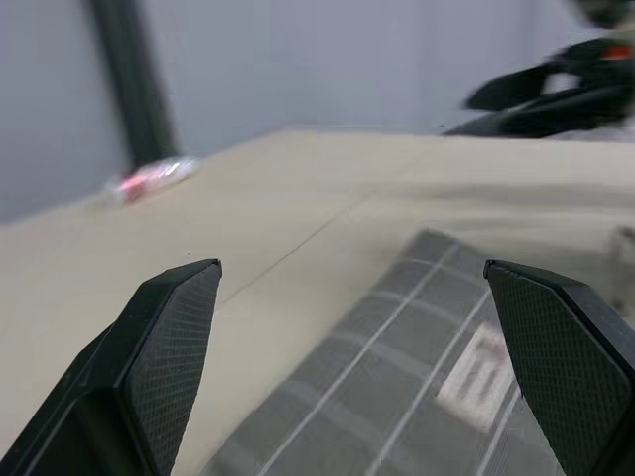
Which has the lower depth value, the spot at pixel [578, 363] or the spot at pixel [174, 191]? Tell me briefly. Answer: The spot at pixel [578, 363] is closer.
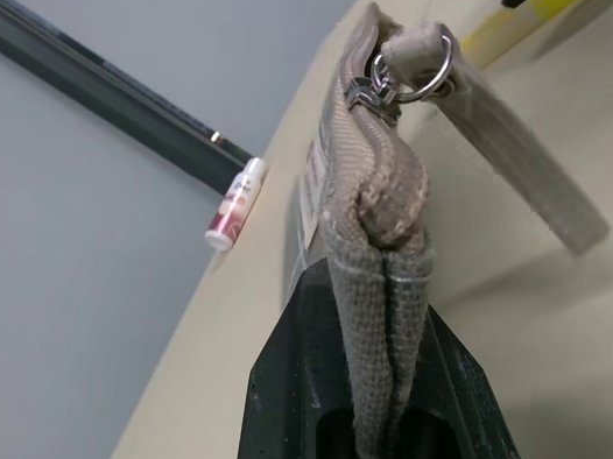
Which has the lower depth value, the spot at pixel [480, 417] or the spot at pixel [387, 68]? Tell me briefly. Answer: The spot at pixel [480, 417] is closer.
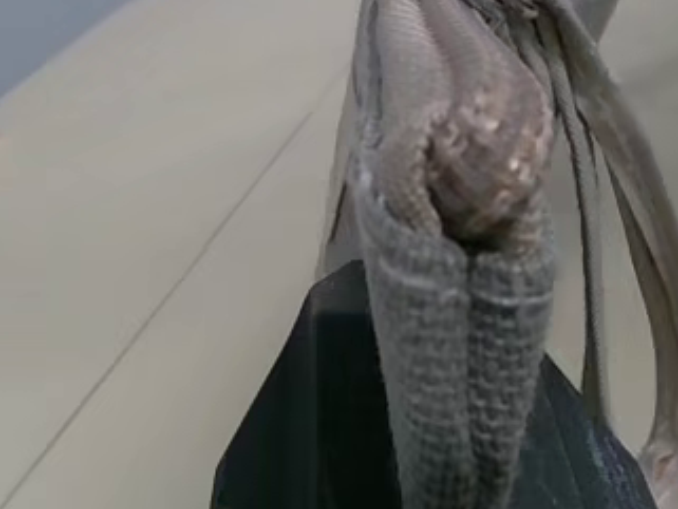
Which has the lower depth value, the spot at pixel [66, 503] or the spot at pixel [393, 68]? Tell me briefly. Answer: The spot at pixel [393, 68] is closer.
